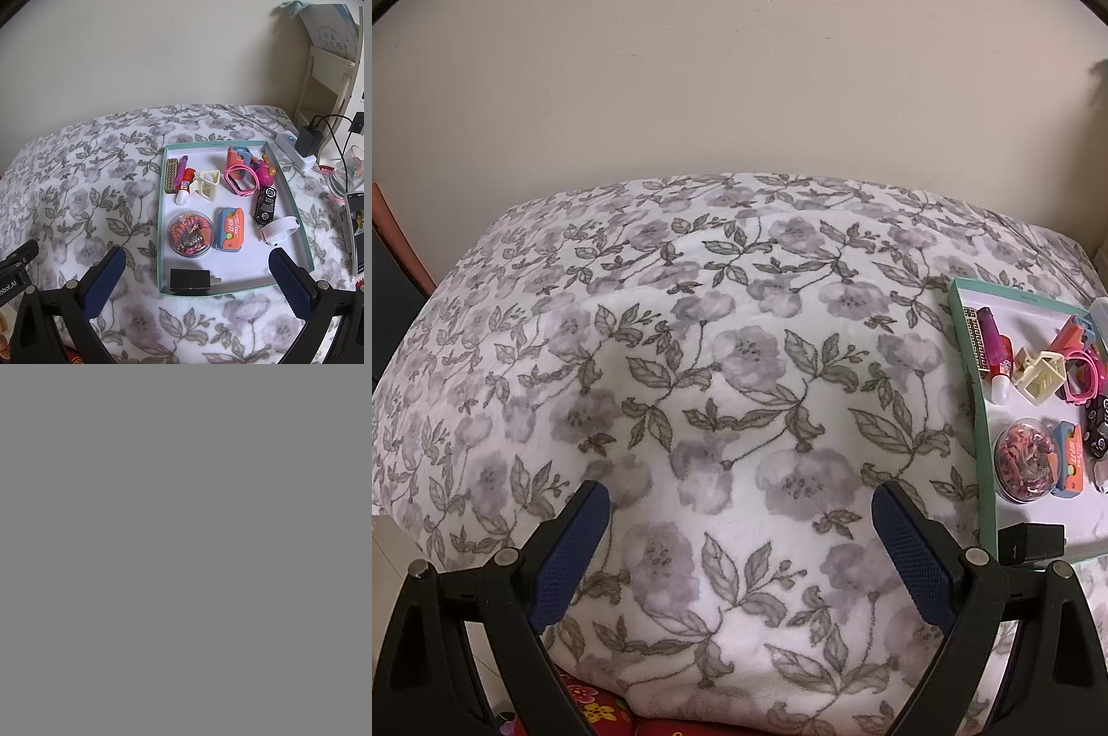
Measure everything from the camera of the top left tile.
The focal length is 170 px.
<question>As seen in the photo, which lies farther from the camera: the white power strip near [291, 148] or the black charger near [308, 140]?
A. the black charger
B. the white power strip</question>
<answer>B</answer>
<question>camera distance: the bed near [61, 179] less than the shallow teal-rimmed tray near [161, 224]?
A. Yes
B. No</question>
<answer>B</answer>
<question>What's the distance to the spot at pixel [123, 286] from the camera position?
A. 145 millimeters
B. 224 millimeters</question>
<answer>B</answer>
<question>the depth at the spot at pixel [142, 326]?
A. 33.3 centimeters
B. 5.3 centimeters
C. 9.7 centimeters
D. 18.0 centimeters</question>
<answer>D</answer>
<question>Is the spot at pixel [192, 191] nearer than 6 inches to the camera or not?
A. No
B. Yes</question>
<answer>A</answer>
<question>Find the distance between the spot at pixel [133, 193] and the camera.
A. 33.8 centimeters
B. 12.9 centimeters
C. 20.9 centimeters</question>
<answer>A</answer>
